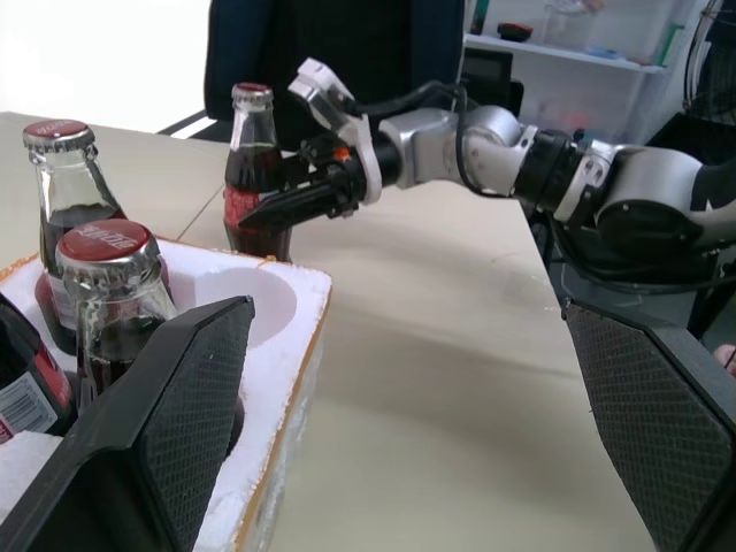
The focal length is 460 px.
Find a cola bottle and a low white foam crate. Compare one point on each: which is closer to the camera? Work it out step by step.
Cola bottle: at (254, 160), depth: about 33.3 cm
Low white foam crate: at (290, 293), depth: about 26.6 cm
Compare the depths: 26.6 < 33.3
Answer: low white foam crate
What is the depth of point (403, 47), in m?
0.806
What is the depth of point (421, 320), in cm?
40.6
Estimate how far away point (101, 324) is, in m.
0.151
